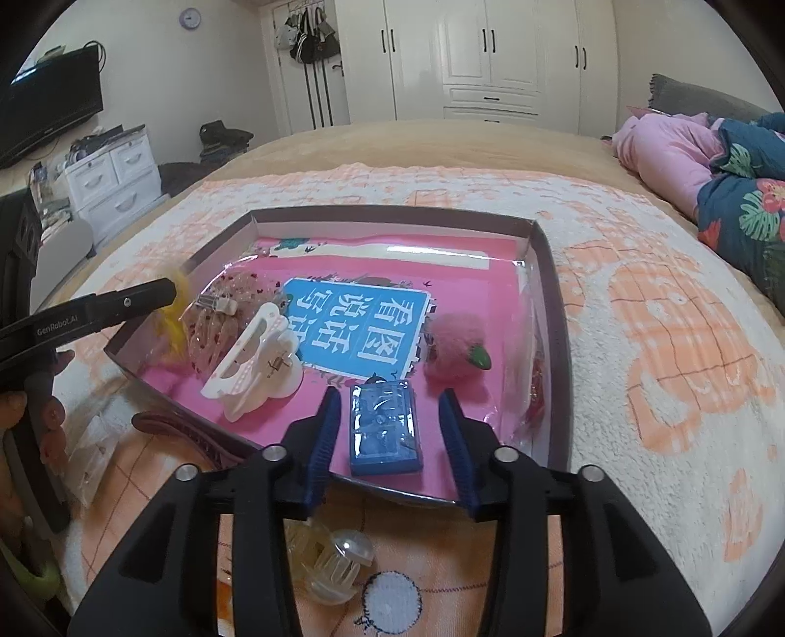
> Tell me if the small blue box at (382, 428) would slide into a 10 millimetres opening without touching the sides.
No
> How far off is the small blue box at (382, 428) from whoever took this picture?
Roughly 124 millimetres
